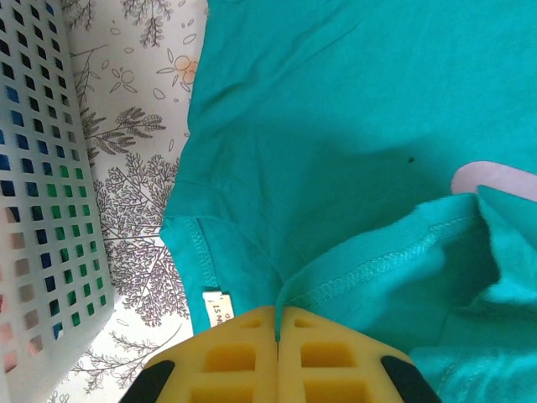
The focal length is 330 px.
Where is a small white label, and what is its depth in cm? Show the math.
Location: (219, 306)
Edges: (206, 310), (231, 303)
Size in the image = sqrt((231 - 206)**2 + (310 - 303)**2) = 26 px
True size ~ 1.6 cm
Depth = focal length * true size / size in the image = 330 * 1.6 / 26 = 20.3 cm
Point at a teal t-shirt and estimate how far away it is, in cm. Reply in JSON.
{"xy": [340, 112], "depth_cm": 17.3}
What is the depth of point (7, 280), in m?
0.121
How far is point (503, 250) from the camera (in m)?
0.142
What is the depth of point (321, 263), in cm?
12.2
